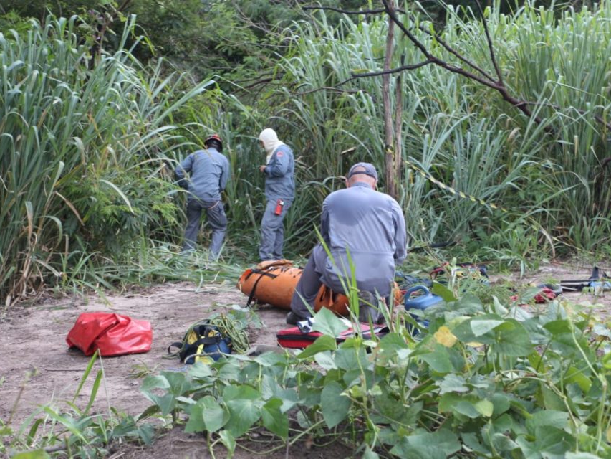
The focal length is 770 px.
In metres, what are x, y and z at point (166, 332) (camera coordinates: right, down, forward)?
(-0.91, 0.67, 5.03)

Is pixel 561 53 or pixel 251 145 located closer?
pixel 561 53

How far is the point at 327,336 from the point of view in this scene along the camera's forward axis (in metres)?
2.08

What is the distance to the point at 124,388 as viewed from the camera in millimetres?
3646

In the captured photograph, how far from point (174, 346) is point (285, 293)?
118 cm

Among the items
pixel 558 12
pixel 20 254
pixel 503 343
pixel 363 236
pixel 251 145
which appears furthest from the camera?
pixel 558 12

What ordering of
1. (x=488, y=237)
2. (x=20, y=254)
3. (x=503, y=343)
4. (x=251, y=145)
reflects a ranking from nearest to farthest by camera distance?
1. (x=503, y=343)
2. (x=20, y=254)
3. (x=488, y=237)
4. (x=251, y=145)

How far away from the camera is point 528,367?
2151 mm

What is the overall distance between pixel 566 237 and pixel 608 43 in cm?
200

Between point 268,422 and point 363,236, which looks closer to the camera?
point 268,422

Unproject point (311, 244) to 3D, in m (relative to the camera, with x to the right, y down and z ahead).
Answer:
(0.07, 0.17, 8.79)

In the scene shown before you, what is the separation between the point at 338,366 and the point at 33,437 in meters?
1.04

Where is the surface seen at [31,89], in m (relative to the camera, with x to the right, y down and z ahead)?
(-2.01, -1.03, 5.63)

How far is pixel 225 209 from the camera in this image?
9.29 m

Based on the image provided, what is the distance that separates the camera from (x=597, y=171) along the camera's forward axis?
24.7ft

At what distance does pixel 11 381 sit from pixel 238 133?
5751 mm

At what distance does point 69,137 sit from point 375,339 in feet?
13.7

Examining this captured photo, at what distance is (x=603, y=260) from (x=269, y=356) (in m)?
5.70

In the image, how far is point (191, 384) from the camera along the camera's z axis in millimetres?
2261

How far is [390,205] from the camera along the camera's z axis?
194 inches

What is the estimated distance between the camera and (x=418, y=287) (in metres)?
4.87

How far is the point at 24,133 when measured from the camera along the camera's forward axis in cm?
558

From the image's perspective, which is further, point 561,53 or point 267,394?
point 561,53
